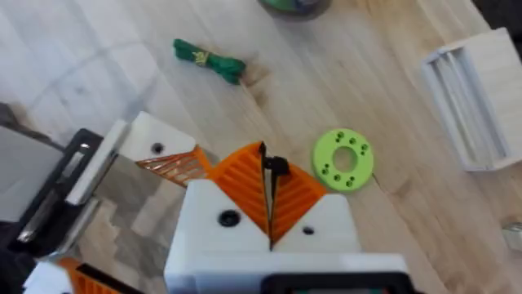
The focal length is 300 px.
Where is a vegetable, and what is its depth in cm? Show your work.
Position in the image: (207, 60)
Edge pixels: (173, 50), (242, 74)
Size in the image = sqrt((242 - 173)^2 + (74 - 50)^2) = 73 px
Real size ≈ 9.9 cm
Distance = focal length * real size / size in the image = 300 * 9.9 / 73 = 40.7 cm
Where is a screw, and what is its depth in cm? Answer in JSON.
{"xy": [276, 167], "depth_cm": 18.1}
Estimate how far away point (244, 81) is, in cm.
43.6
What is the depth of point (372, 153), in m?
0.424
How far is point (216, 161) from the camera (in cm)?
41.9
